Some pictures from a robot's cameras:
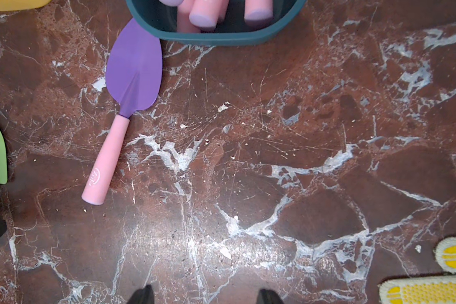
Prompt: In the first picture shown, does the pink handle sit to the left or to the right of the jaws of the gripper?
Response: Left

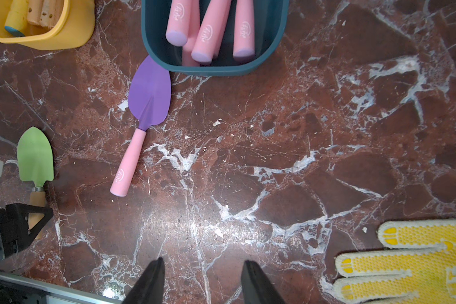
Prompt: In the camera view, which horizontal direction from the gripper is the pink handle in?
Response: Left

